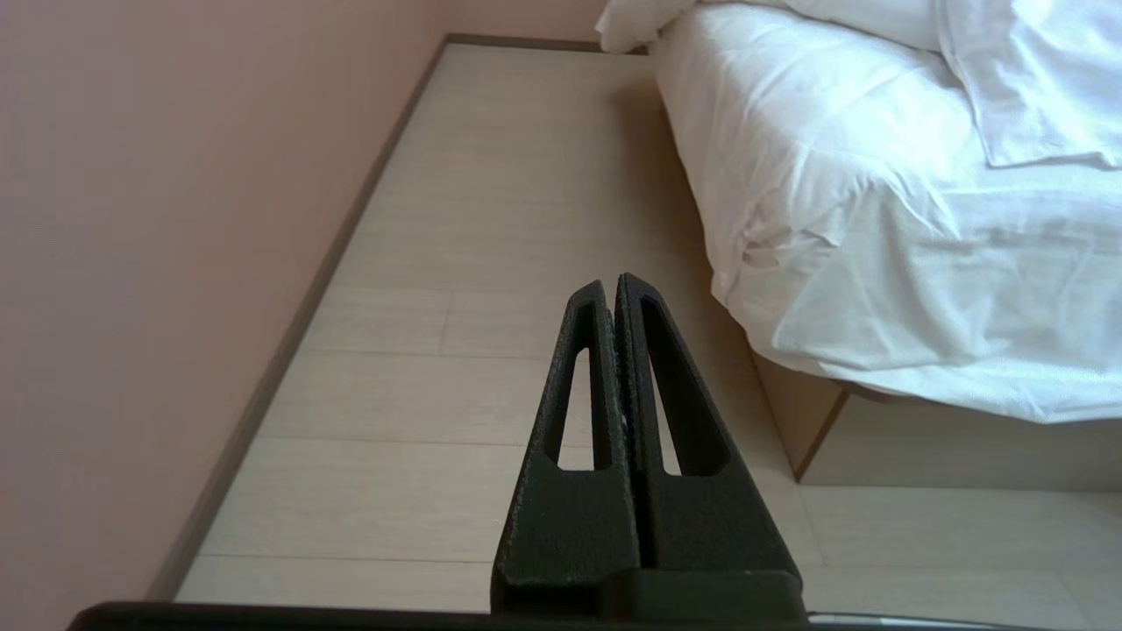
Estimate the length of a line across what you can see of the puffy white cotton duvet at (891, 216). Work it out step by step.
Real size ≈ 41.7 cm
Opposite edges: (852, 381), (930, 52)
Size in the image = sqrt((930 - 852)^2 + (381 - 52)^2) = 338 px
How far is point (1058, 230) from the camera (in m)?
0.550
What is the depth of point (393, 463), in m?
0.888
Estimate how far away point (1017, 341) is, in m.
0.626
